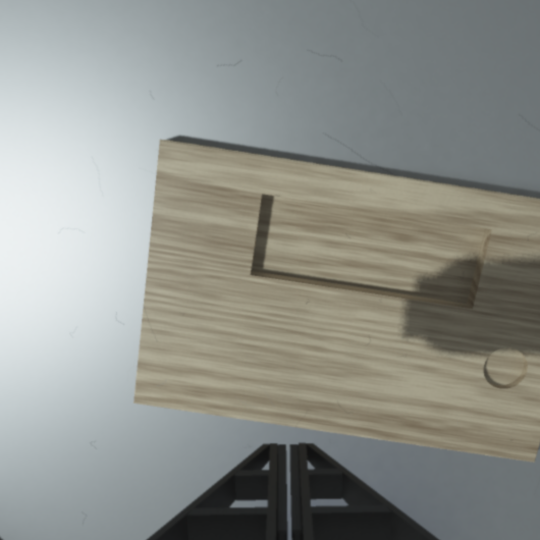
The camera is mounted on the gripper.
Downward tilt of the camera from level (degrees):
77
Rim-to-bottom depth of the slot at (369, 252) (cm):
0.7
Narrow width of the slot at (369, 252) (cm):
3.0
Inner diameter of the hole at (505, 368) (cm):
1.7
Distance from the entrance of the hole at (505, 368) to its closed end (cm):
0.3
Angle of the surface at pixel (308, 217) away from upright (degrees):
90
